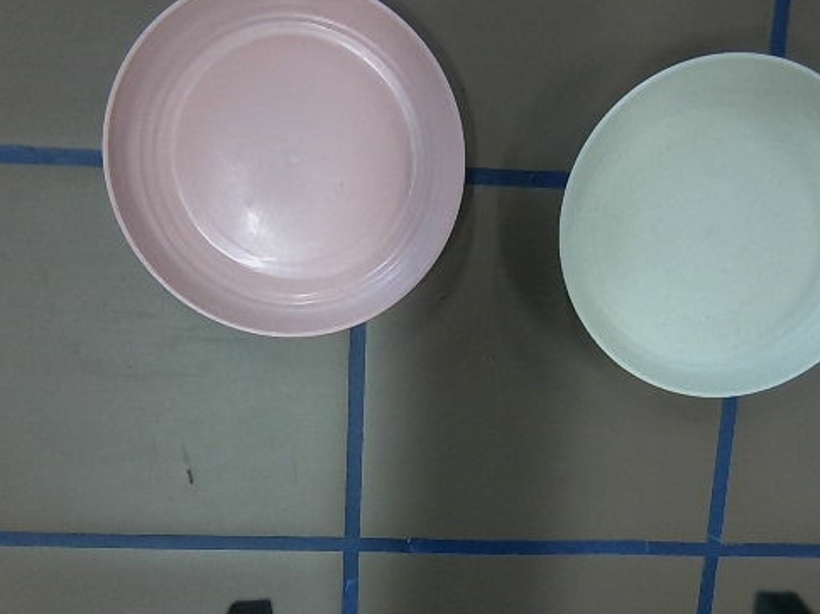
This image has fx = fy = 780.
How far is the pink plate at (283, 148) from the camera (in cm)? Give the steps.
Real size: about 20.4 cm
Edge pixels: (103, 153), (462, 153)
Apparent size = 462 - 103 = 359 px
Distance = focal length * real size / apparent size = 780 * 20.4 / 359 = 44.3 cm
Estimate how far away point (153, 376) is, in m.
0.489
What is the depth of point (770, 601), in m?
0.141
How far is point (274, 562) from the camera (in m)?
0.518
